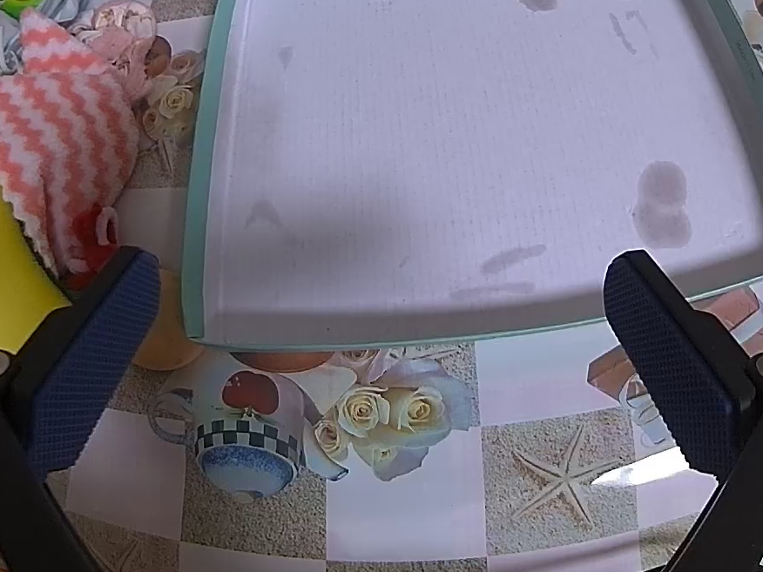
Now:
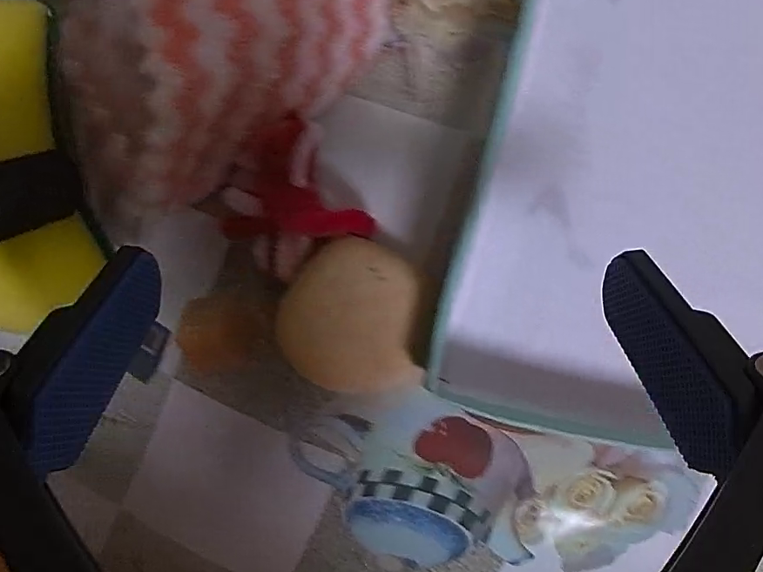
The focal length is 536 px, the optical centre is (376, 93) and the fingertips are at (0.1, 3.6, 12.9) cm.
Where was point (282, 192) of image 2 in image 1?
[95, 251]
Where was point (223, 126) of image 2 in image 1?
[50, 216]
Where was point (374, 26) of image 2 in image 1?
[128, 136]
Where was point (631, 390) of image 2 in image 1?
[365, 319]
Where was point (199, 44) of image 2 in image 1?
[24, 173]
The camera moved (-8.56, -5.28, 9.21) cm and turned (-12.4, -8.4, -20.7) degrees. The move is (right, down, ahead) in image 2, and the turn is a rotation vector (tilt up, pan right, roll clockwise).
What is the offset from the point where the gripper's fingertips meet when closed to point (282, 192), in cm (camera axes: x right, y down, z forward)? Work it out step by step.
Same point in image 1: (95, 251)
Lens distortion: significant, but it mostly cancels in the depth
Without the rotation = (95, 251) rotated by (12.4, 8.4, 20.7) degrees = (178, 41)
Disparity in y = 41 - 192 = -151 px
Pixels from centre = 41 - 93 = -52 px
Depth = (focal length * move down - pixels from centre * move ahead) / disparity = (536 * (-5.28) - (-52) * 9.21) / (-151) = (-2830.08 - (-478.92)) / (-151) = -2351.16 / (-151) = 15.6 cm
Right of the camera = (x - centre x) * depth / focal length = (282 - 376) * 15.6 / 536 = -2.7 cm
Down from the camera = (y - centre y) * depth / focal length = (192 - 93) * 15.6 / 536 = 2.9 cm
Offset = (right, down, depth) - fingertips = (-2.7, 2.9, 15.6) - (0.1, 3.6, 12.9) = (-2.8, -0.7, 2.7) cm
Between the fingers? no
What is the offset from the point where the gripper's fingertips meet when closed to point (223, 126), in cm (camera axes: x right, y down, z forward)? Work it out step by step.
Same point in image 1: (50, 216)
Lens distortion: significant, but it mostly cancels in the depth
Without the rotation = (50, 216) rotated by (12.4, 8.4, 20.7) degrees = (149, -4)
Disparity in y = -4 - 126 = -130 px
Pixels from centre = -4 - 93 = -97 px
Depth = (focal length * move down - pixels from centre * move ahead) / disparity = (536 * (-5.28) - (-97) * 9.21) / (-130) = (-2830.08 - (-893.37)) / (-130) = -1936.71 / (-130) = 14.9 cm
Right of the camera = (x - centre x) * depth / focal length = (223 - 376) * 14.9 / 536 = -4.3 cm
Down from the camera = (y - centre y) * depth / focal length = (126 - 93) * 14.9 / 536 = 0.9 cm
Offset = (right, down, depth) - fingertips = (-4.3, 0.9, 14.9) - (0.1, 3.6, 12.9) = (-4.4, -2.7, 2.0) cm
Between the fingers? no
